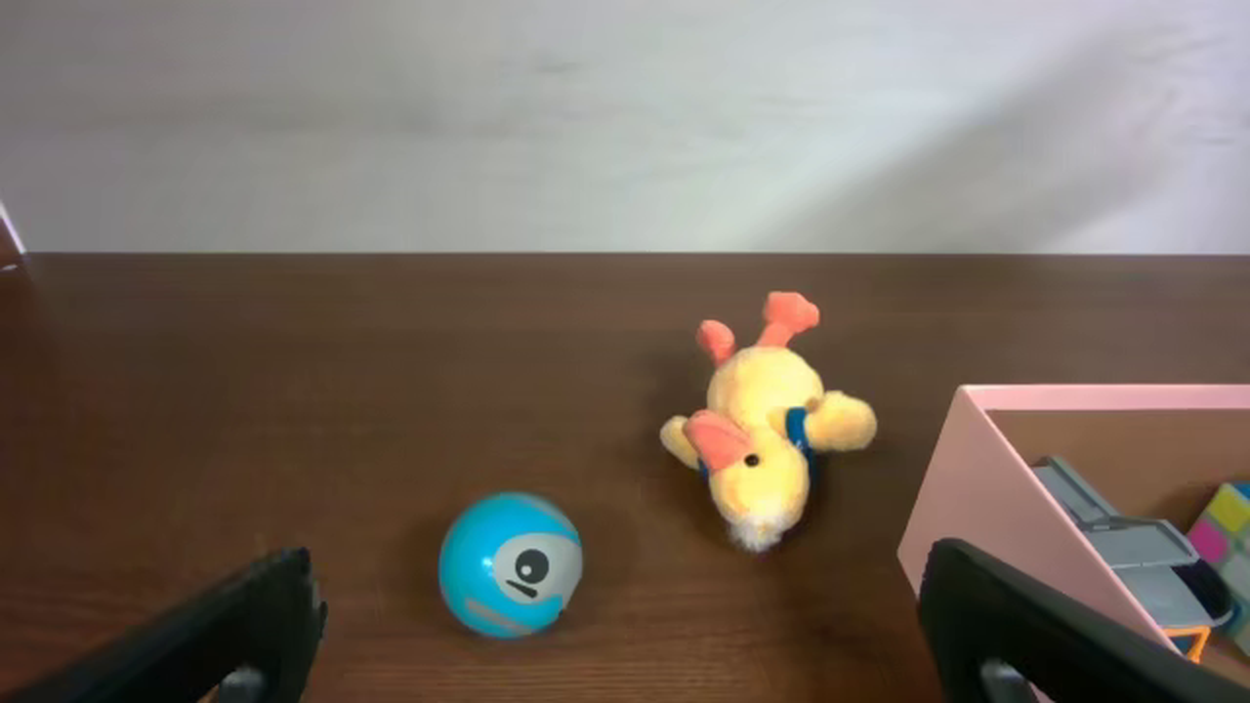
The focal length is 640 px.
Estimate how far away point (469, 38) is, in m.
0.527
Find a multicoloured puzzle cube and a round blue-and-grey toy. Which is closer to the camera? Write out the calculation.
Multicoloured puzzle cube: at (1221, 528), depth: about 27.9 cm
Round blue-and-grey toy: at (510, 559), depth: about 24.2 cm
Depths: 24.2 < 27.9
Closer to the camera: round blue-and-grey toy
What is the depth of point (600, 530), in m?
0.326
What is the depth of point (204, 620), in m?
0.070
